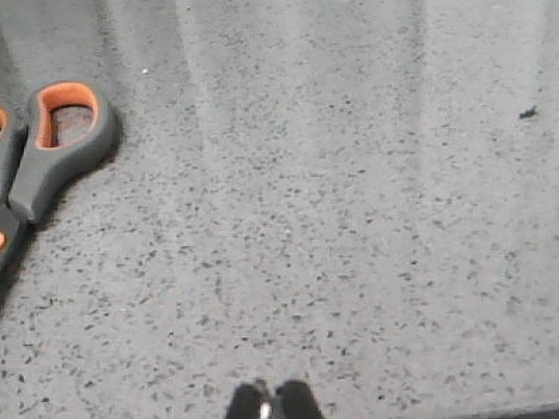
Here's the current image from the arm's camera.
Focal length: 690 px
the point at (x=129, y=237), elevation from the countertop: 0 mm
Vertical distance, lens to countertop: 135 mm
